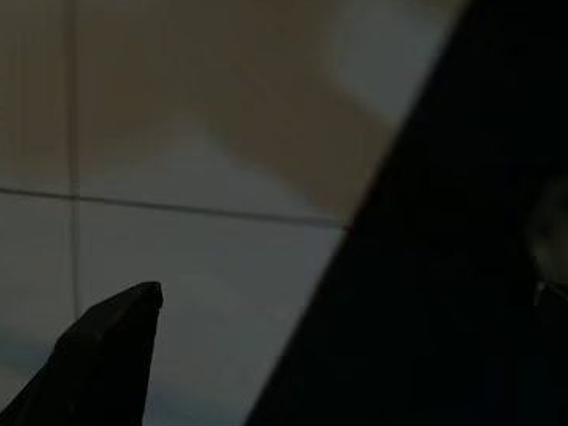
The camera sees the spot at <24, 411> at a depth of 7.7 cm.
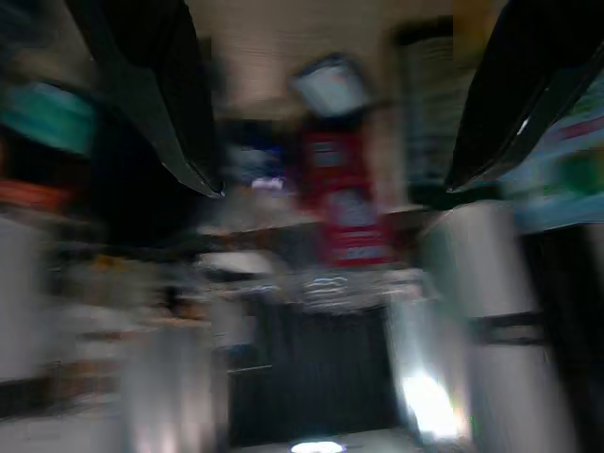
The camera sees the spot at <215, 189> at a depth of 10.1 cm.
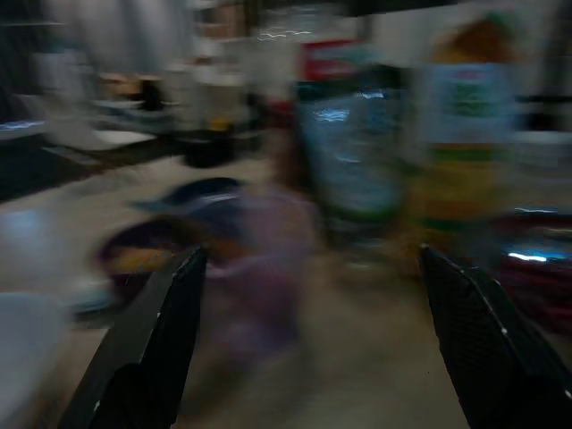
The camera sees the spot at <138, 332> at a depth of 6.7 cm.
